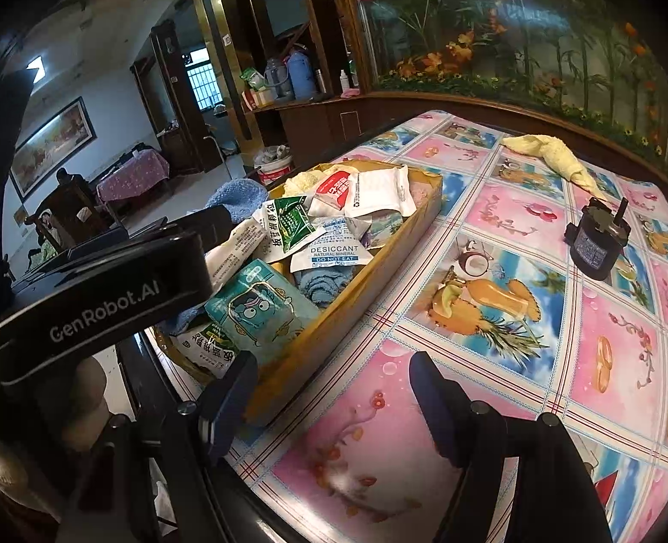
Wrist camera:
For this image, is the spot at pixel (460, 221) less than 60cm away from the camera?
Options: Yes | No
Yes
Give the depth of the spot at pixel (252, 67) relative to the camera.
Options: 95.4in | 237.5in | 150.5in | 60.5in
60.5in
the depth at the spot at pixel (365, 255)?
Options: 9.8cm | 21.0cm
21.0cm
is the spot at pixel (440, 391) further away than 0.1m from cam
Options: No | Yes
No
